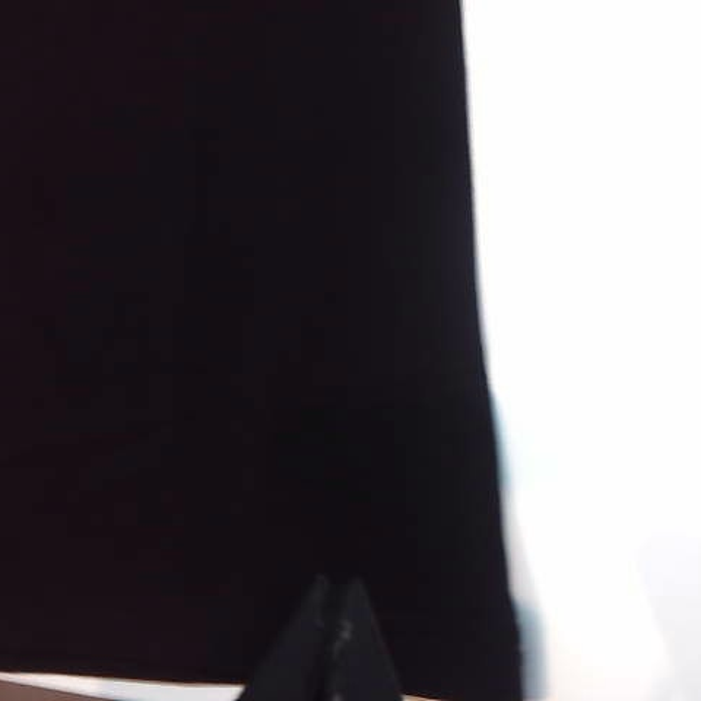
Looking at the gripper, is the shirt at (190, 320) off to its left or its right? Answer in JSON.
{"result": "left"}
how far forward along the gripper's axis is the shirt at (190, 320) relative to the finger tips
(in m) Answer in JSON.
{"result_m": 0.143}
